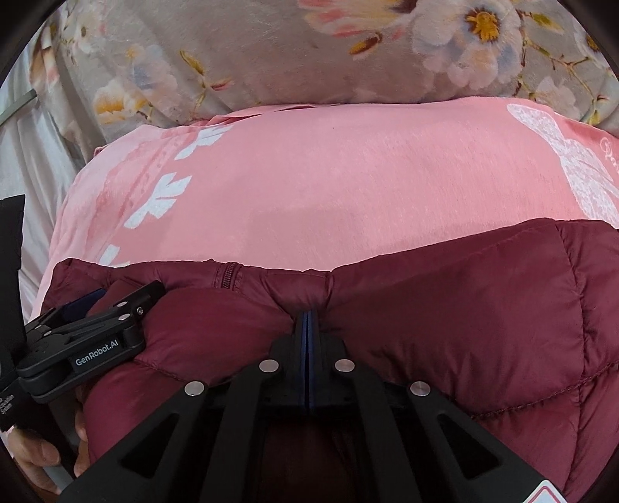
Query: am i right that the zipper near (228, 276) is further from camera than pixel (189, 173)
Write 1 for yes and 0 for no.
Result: 0
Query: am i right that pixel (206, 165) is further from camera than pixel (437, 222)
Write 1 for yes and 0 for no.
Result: 1
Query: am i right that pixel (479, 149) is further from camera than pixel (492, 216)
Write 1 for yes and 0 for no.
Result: 1
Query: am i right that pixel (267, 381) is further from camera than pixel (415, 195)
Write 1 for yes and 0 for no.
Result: 0
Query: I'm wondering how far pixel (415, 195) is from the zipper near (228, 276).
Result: 15.2 centimetres
